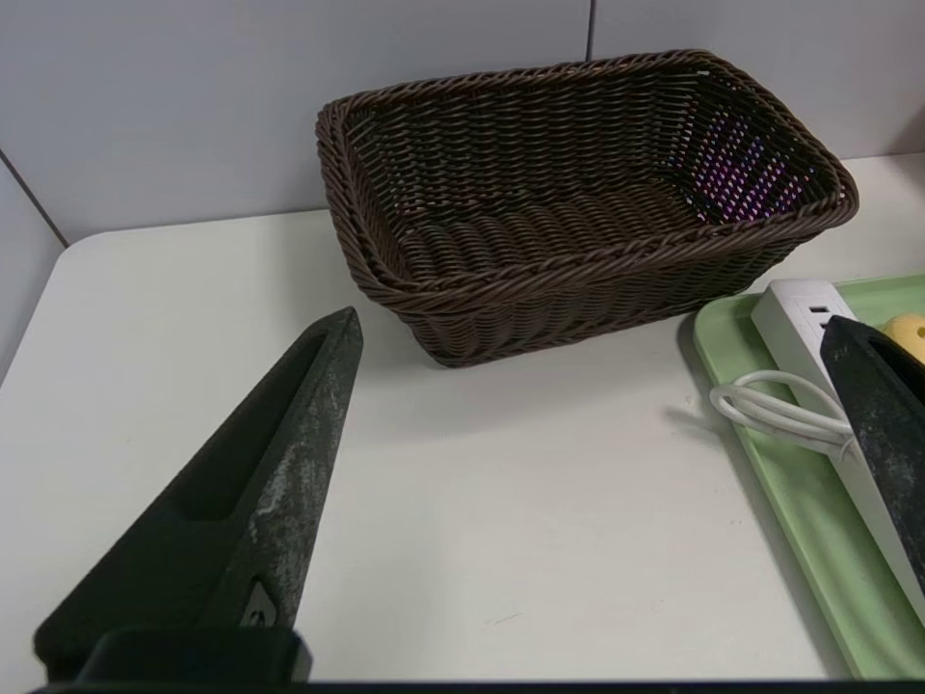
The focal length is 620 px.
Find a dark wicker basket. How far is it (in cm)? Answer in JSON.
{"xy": [566, 199], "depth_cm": 49.0}
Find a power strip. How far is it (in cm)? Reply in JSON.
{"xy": [801, 302], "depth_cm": 38.6}
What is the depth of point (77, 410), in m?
0.363
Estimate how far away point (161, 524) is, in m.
0.071
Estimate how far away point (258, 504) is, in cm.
7.4
